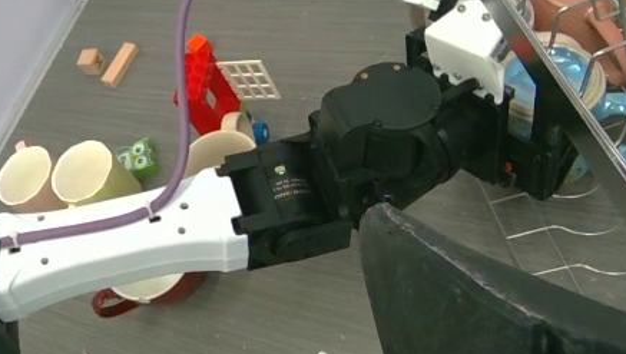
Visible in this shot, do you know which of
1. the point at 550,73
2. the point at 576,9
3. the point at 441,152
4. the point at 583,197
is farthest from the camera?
the point at 583,197

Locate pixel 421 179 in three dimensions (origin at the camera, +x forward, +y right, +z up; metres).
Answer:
(0.456, 0.073, -0.001)

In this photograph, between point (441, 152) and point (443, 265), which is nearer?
point (443, 265)

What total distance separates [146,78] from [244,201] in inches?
20.87

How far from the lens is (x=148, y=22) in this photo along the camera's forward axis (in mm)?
962

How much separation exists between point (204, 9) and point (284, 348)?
53.9cm

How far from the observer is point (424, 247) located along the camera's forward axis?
11.8cm

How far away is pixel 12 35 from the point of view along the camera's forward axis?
0.993 meters

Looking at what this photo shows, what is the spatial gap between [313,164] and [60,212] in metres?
0.182

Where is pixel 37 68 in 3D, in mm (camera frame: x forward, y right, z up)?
(985, -467, 185)

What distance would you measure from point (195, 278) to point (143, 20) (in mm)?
486

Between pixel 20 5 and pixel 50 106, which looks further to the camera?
pixel 20 5

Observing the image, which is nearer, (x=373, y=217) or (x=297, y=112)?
(x=373, y=217)

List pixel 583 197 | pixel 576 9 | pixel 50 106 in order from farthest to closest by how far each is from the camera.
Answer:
pixel 50 106
pixel 583 197
pixel 576 9

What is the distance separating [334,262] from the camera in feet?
2.273

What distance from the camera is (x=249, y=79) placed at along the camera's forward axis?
70.9cm

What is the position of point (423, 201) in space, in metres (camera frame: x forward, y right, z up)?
(0.700, 0.113, -0.025)

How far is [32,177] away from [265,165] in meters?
0.427

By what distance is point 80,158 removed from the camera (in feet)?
2.325

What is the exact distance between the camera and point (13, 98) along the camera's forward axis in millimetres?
1011

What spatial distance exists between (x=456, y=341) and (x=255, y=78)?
61.5cm

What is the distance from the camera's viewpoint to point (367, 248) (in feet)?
0.498

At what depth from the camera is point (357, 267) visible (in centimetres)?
68.4
